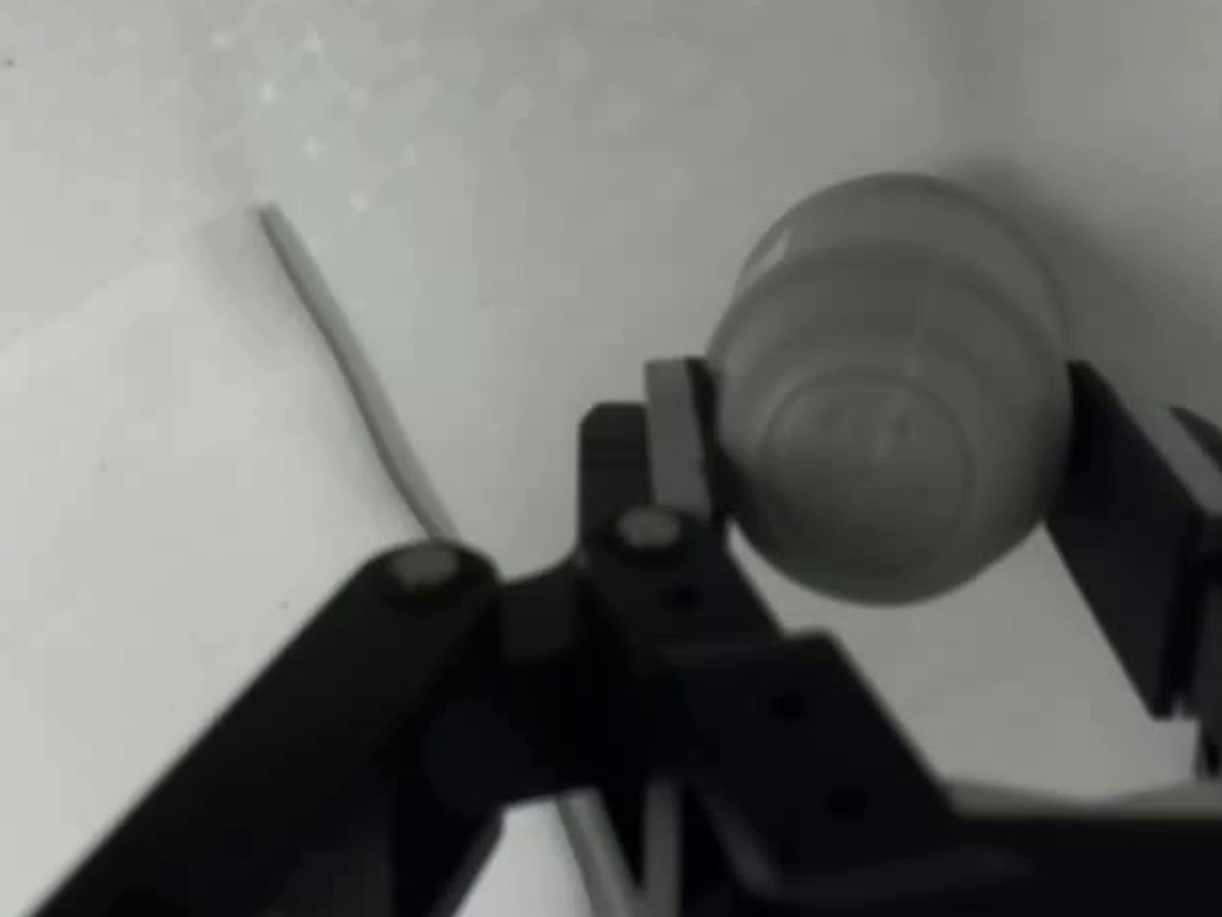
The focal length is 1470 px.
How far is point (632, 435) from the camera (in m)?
0.155
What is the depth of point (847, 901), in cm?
8.0
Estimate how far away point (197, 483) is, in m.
0.250
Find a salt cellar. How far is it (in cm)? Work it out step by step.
Pixel: (889, 417)
Endpoints: (716, 415), (1070, 365)
Size in pixels = √((1070 − 716)² + (415 − 365)²) = 358 px
True size ≈ 4.0 cm
Depth = focal length × true size / size in pixels = 1470 × 4.0 / 358 = 16.4 cm
